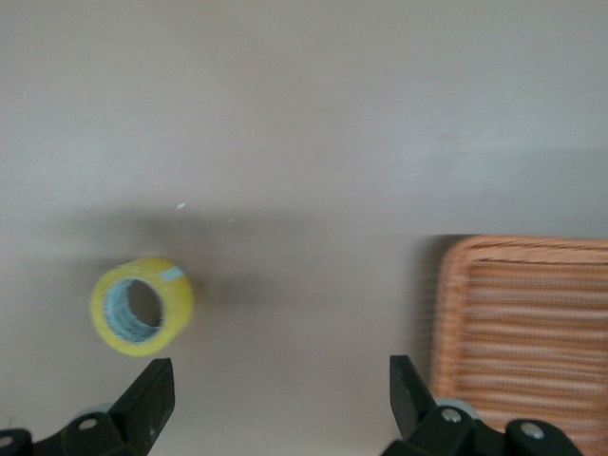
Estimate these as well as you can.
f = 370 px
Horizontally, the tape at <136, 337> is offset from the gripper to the left.
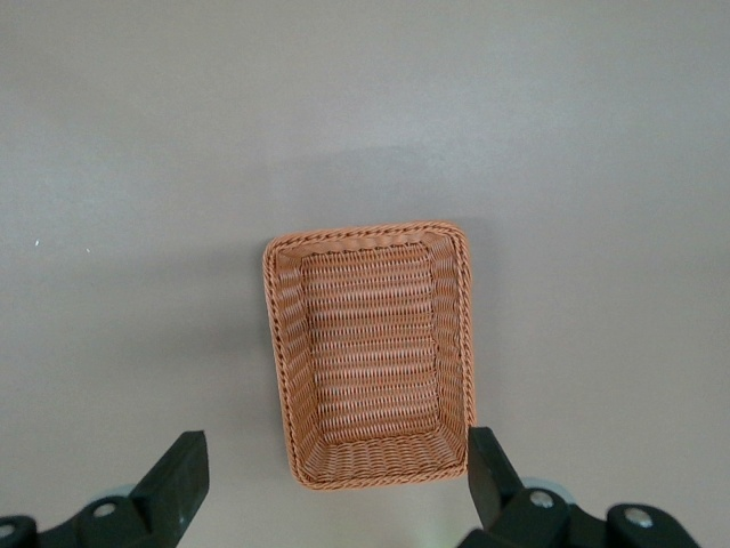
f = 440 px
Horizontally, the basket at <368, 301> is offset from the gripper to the right.
